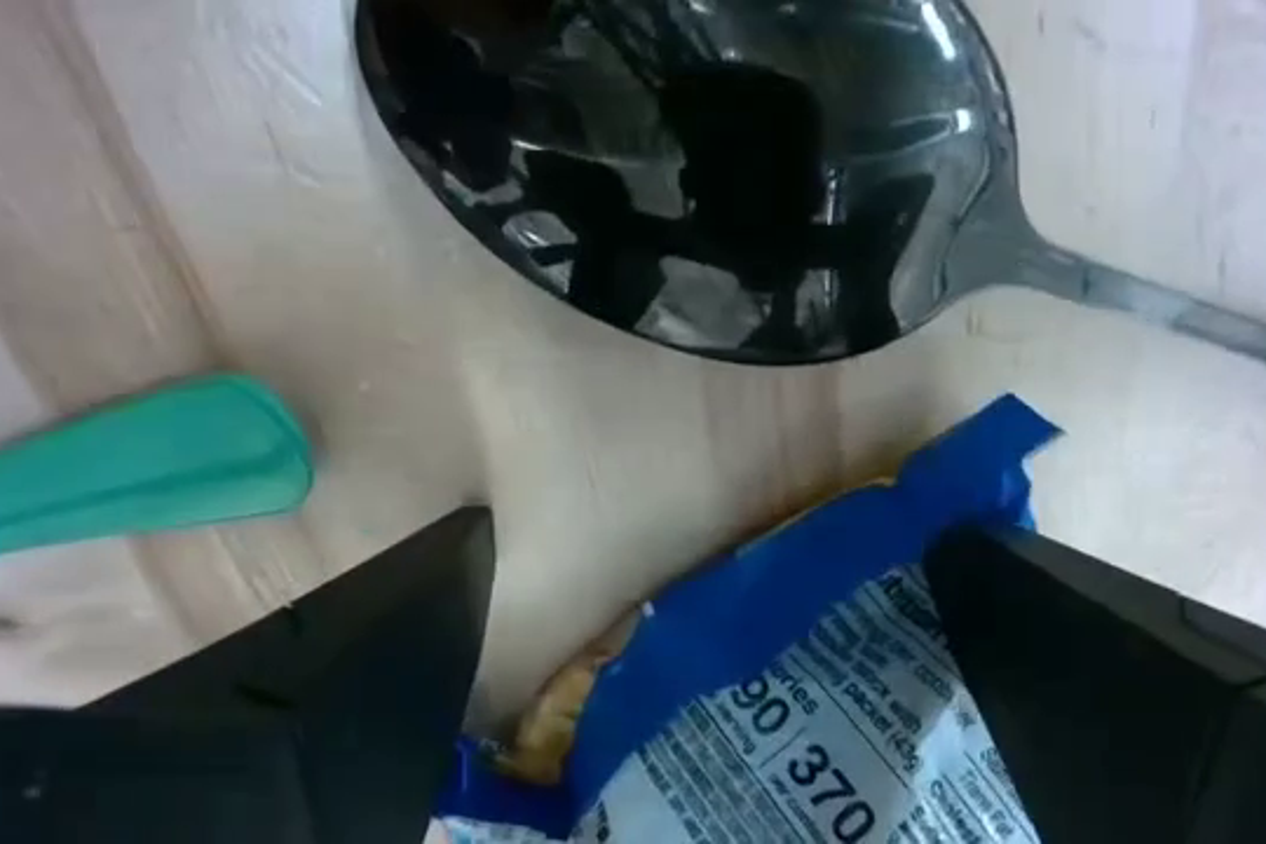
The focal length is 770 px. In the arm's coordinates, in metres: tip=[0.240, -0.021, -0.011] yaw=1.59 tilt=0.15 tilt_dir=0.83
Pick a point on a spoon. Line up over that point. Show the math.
Spoon: at (730, 162)
Where the gripper would land: (729, 545)
Offset right in the picture ~ -0.005 m
Offset up in the picture ~ 0.054 m
Picture right, in the arm's axes = (cos(yaw), sin(yaw)) = (cos(1.59), sin(1.59)) = (-0.019, 1.000)
Picture up, in the arm's axes = (-sin(yaw), cos(yaw)) = (-1.000, -0.019)
Move = offset right * picture right + offset up * picture up = -0.005 * (-0.019, 1.000) + 0.054 * (-1.000, -0.019) = (-0.054, -0.006) m
Target = tip + move = (0.240, -0.021) + (-0.054, -0.006) = (0.186, -0.027) m
Length of the move = sqrt((-0.054)**2 + (-0.006)**2) = 0.054 m
Lined up before the move (within 0.02 m)? 0.054 >= 0.02, so no
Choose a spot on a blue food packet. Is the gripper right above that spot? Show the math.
Blue food packet: at (781, 723)
Where the gripper would land: (729, 545)
Offset right in the picture ~ 0.005 m
Offset up in the picture ~ -0.016 m
Picture right, in the arm's axes = (cos(yaw), sin(yaw)) = (cos(1.59), sin(1.59)) = (-0.019, 1.000)
Picture up, in the arm's axes = (-sin(yaw), cos(yaw)) = (-1.000, -0.019)
Move = offset right * picture right + offset up * picture up = 0.005 * (-0.019, 1.000) + (-0.016) * (-1.000, -0.019) = (0.016, 0.005) m
Target = tip + move = (0.240, -0.021) + (0.016, 0.005) = (0.256, -0.016) m
Length of the move = sqrt(0.016**2 + 0.005**2) = 0.017 m
Lined up (within 0.02 m)? 0.017 < 0.02, so yes
